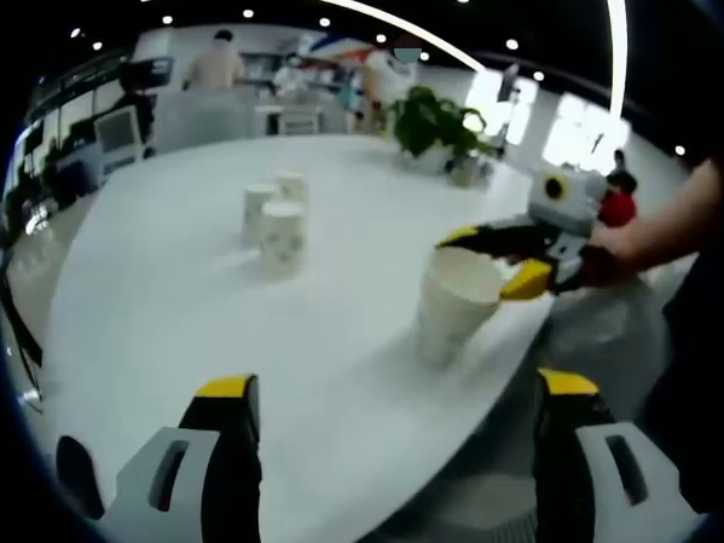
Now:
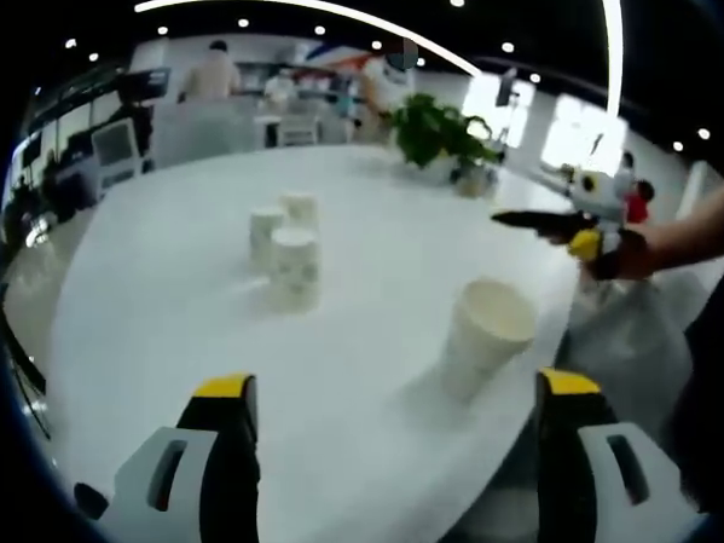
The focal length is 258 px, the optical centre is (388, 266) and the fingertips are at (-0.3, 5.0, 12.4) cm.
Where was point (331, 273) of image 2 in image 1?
[318, 249]
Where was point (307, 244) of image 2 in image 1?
[294, 216]
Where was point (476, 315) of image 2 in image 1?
[445, 281]
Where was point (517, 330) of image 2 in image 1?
[485, 293]
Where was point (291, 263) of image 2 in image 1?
[279, 233]
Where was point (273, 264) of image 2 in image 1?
[262, 235]
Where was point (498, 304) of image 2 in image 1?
[467, 268]
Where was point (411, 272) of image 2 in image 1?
[395, 251]
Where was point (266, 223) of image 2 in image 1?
[258, 198]
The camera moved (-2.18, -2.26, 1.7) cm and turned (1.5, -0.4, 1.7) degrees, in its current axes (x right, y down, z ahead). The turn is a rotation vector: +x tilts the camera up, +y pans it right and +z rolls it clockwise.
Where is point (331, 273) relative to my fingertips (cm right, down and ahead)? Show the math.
Same point in image 1: (318, 249)
Lens distortion: too large to triangulate
Depth by eye: about 35.0 cm
Right of the camera = (x - centre x) * depth / focal length = (331 - 388) * 35.0 / 258 = -7.7 cm
Down from the camera = (y - centre y) * depth / focal length = (273 - 266) * 35.0 / 258 = 0.9 cm
Offset = (right, down, depth) - fingertips = (-7.7, 0.9, 35.0) - (-0.3, 5.0, 12.4) = (-7.4, -4.1, 22.6) cm
Between the fingers? no
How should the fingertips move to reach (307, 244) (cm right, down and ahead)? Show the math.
Same point in image 1: (294, 216)
Lens distortion: too large to triangulate
Depth by eye: about 25.1 cm
Right of the camera: about -8.2 cm
Down from the camera: about -2.3 cm
Offset = (right, down, depth) - fingertips = (-8.2, -2.3, 25.1) - (-0.3, 5.0, 12.4) = (-7.9, -7.3, 12.7) cm
Between the fingers? no
